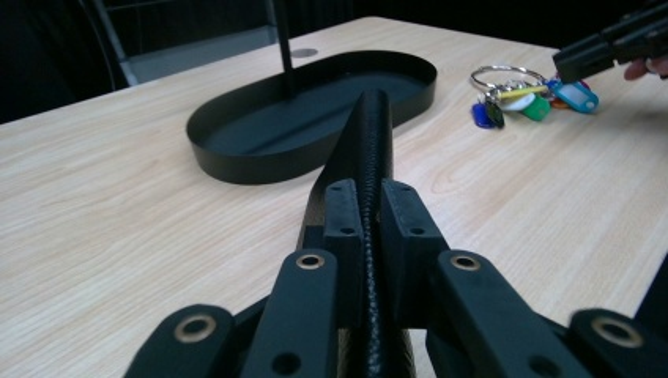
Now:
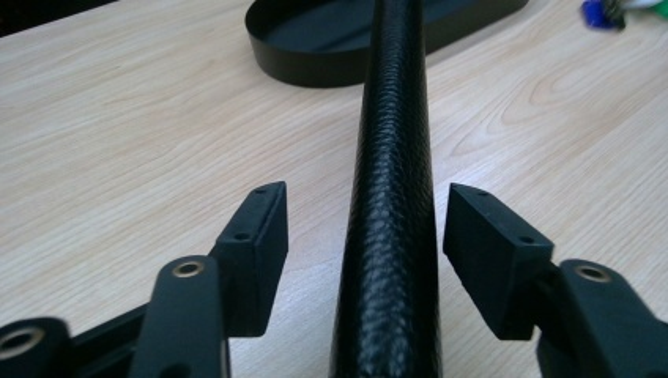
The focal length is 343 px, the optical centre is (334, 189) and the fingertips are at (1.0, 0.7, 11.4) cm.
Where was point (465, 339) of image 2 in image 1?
out of view
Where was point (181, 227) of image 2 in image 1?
[106, 330]
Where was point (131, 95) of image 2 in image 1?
[71, 196]
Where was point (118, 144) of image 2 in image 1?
[52, 246]
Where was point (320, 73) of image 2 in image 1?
[252, 172]
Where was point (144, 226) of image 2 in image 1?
[65, 332]
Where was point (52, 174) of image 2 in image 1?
out of view
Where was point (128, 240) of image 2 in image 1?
[47, 349]
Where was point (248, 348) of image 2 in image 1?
out of view
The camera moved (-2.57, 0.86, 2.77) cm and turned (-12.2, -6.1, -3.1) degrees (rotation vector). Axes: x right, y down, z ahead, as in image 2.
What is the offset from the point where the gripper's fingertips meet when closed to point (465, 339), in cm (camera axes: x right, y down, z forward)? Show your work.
In image 1: out of view, so can't triangulate
Depth by eye ~ 14.4 cm
Right of the camera = (x - centre x) * depth / focal length = (465 - 334) * 14.4 / 343 = 5.5 cm
Down from the camera = (y - centre y) * depth / focal length = (339 - 189) * 14.4 / 343 = 6.3 cm
From the fingertips = (right, down, depth) - fingertips = (5.5, 6.3, 14.4) - (1.0, 0.7, 11.4) = (4.5, 5.6, 3.0) cm
Would closing now pinch that exact spot? no
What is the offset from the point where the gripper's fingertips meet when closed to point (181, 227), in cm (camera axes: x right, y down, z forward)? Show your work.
In image 1: (106, 330)
Lens distortion: small, but the shift is too small to rely on once the turn is undone
Depth by eye ~ 19.5 cm
Right of the camera = (x - centre x) * depth / focal length = (181 - 334) * 19.5 / 343 = -8.7 cm
Down from the camera = (y - centre y) * depth / focal length = (227 - 189) * 19.5 / 343 = 2.2 cm
From the fingertips = (right, down, depth) - fingertips = (-8.7, 2.2, 19.5) - (1.0, 0.7, 11.4) = (-9.7, 1.5, 8.1) cm
Would closing now pinch that exact spot? no
